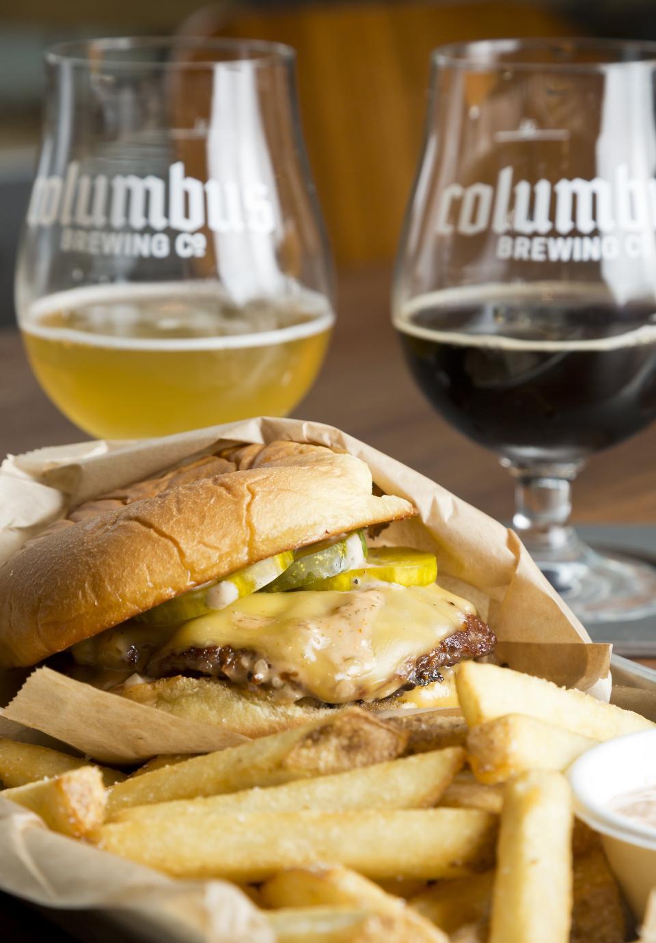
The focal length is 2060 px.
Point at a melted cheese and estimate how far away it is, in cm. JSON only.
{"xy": [333, 635], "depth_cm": 44.7}
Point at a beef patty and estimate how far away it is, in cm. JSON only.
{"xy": [276, 680], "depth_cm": 44.3}
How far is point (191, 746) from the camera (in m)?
0.439
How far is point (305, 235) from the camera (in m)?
0.603
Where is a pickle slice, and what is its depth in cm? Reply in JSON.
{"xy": [218, 591], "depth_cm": 45.5}
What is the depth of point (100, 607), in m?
0.446
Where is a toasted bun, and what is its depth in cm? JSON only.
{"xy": [285, 714], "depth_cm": 44.6}
